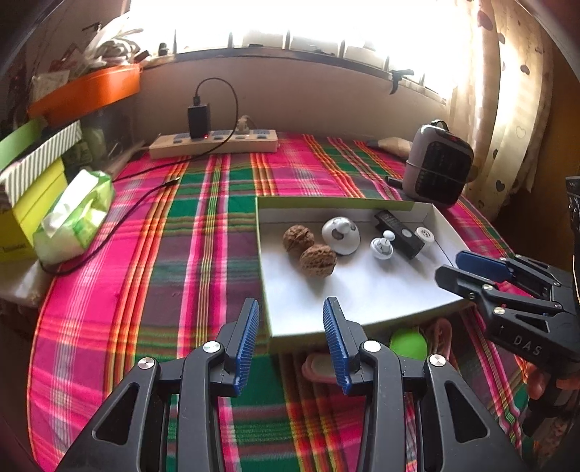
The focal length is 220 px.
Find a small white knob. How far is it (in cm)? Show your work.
Position in the image: (381, 246)
Edges: (378, 237), (385, 260)
Apparent span = sqrt((385 - 378)^2 + (260 - 237)^2) = 24 px
Real span ≈ 2.5 cm
Distance = focal length * real span / apparent span = 220 * 2.5 / 24 = 22.9 cm
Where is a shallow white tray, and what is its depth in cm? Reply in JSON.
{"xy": [362, 290], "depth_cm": 19.4}
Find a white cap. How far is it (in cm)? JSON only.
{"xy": [423, 234], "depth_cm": 23.7}
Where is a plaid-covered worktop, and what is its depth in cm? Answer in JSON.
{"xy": [163, 272], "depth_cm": 18.4}
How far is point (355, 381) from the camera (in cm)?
6.4
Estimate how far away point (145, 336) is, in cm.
13.9
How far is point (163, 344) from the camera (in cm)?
13.9
